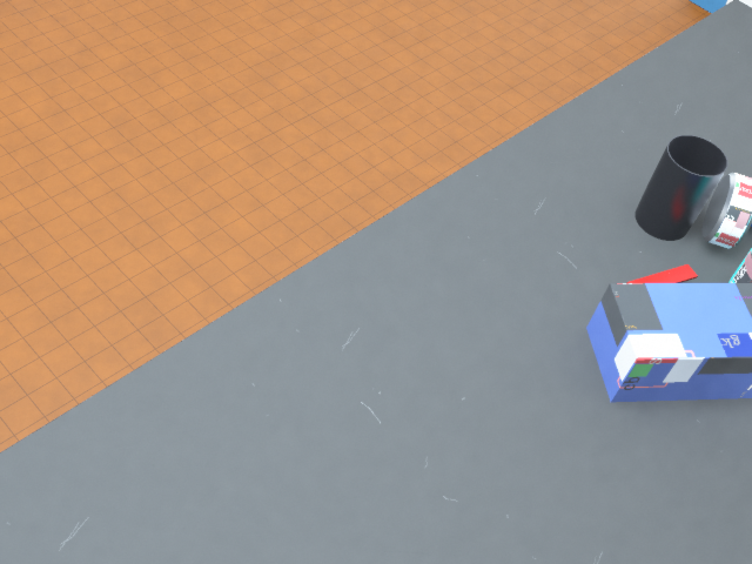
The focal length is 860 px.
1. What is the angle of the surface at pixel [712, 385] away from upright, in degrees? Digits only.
0
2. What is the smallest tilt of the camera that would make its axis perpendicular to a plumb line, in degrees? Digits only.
50
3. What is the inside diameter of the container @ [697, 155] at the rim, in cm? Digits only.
6.6
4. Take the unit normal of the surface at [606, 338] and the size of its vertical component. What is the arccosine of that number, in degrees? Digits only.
90
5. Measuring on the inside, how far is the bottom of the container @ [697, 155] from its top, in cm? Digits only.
10.1
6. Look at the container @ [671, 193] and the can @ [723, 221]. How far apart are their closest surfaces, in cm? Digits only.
1.4
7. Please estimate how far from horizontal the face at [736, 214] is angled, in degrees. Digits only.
54
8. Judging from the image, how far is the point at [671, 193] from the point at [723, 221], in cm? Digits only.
6.6
